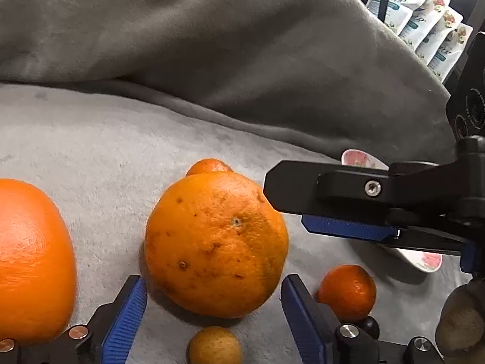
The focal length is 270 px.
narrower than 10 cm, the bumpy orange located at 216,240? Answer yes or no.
yes
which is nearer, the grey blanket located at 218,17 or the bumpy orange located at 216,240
the bumpy orange
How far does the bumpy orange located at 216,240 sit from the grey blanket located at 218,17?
19.6 cm
